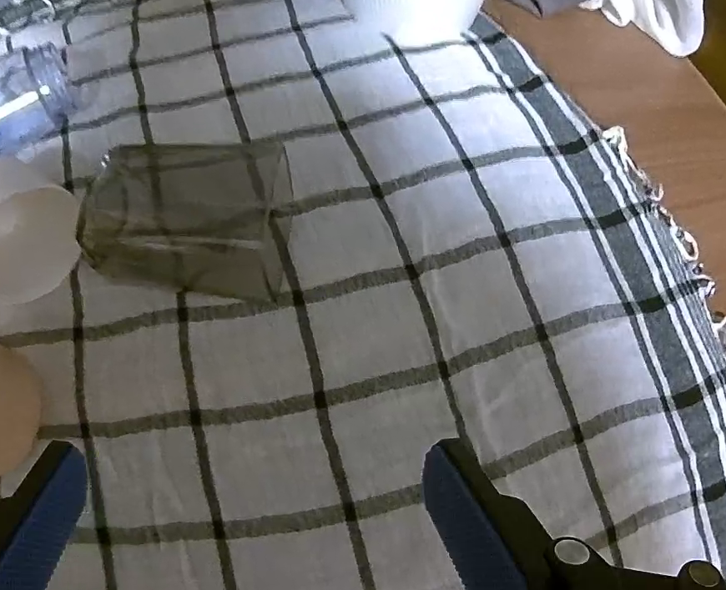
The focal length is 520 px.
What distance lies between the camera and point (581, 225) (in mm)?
280

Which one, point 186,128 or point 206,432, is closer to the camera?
point 206,432

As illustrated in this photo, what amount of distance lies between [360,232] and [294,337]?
0.220 ft

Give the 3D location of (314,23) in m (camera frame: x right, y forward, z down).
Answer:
(-0.028, 0.343, -0.201)

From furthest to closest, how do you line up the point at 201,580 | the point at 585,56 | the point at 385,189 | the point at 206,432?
the point at 585,56, the point at 385,189, the point at 206,432, the point at 201,580

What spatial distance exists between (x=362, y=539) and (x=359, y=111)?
0.241m

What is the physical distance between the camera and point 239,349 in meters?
0.239

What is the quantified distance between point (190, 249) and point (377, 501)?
14.1 cm

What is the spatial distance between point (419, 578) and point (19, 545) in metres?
0.183

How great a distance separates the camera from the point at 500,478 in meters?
0.222

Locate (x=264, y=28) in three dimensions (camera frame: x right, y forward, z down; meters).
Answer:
(-0.064, 0.338, -0.197)

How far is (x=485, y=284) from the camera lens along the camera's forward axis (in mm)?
261

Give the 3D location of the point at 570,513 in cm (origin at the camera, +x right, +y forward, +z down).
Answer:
(10.4, 21.6, 10.1)

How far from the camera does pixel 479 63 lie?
0.333m

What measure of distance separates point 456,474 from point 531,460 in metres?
0.152

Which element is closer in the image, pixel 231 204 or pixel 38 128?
pixel 231 204

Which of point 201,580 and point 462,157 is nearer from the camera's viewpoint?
point 201,580

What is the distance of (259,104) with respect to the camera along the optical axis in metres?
0.305

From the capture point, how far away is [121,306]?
0.798 feet

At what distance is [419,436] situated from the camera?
22.9cm

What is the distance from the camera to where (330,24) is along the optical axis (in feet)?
1.127

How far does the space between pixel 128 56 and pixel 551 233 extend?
31.2 cm

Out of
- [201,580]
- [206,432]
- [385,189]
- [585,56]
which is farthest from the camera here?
[585,56]
